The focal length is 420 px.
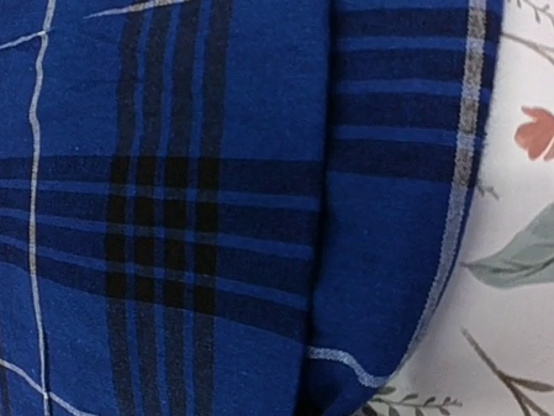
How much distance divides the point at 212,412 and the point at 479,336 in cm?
6.7

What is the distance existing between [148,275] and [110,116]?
0.04 metres

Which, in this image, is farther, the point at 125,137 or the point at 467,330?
the point at 125,137

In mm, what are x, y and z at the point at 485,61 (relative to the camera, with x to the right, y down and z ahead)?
(44, -32, 79)

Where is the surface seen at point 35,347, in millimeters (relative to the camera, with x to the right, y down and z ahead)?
(-85, 48, 125)

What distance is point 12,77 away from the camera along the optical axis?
0.418 feet

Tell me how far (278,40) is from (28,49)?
9.7cm

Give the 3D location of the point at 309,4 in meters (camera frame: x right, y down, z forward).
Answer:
(0.006, -0.046, 0.087)

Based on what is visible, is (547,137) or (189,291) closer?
(547,137)

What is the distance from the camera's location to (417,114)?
0.08 metres

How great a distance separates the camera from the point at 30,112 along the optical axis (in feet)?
0.40

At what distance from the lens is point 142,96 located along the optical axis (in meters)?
0.10

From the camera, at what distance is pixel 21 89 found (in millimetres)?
125

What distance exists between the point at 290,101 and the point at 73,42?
78 millimetres

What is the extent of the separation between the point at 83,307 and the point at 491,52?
125mm

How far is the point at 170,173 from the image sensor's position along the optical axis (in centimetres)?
10.0

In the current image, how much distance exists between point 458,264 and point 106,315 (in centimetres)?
9.2

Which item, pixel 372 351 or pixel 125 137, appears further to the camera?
pixel 125 137

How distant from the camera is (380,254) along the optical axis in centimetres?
8.4

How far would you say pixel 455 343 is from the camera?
0.08 m

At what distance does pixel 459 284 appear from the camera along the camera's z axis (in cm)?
8.5
